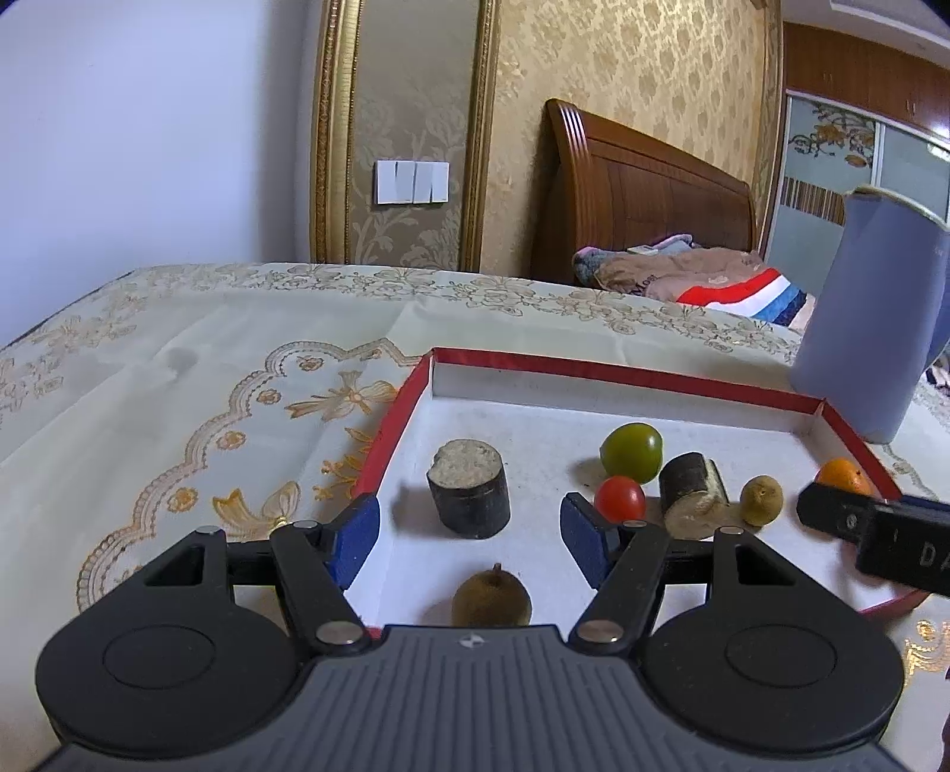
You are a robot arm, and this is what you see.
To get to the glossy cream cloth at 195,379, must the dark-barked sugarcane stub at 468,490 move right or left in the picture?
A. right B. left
B.
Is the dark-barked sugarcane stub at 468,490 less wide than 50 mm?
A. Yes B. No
A.
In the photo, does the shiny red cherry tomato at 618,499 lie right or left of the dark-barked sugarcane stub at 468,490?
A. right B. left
A.
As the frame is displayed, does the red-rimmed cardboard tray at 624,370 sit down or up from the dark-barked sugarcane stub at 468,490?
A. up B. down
A.
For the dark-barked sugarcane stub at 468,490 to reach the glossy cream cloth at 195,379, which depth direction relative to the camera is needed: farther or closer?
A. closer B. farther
B.
